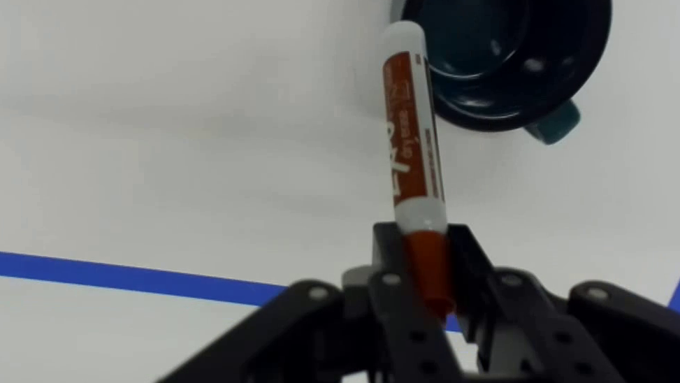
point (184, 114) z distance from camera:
14 in
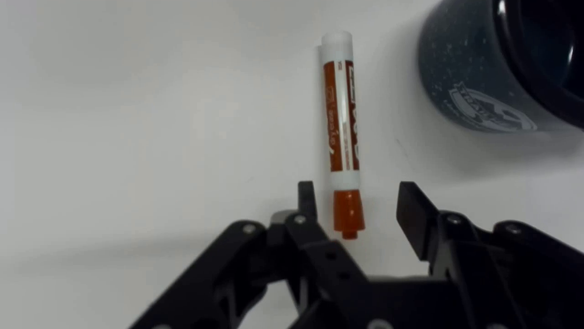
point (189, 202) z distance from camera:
9 in
